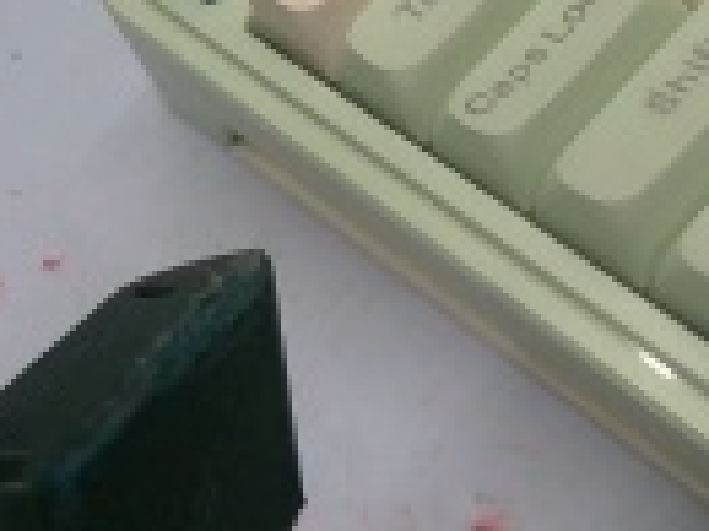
### Say the depth of the point at (457, 333). Tell me briefly.
Its depth is about 164 millimetres.

### closer to camera: the point at (246, 316) or the point at (706, 56)? Tell me briefly.
the point at (246, 316)

### Depth reading at the point at (495, 62)? Tell me briefly.
Its depth is about 143 millimetres.

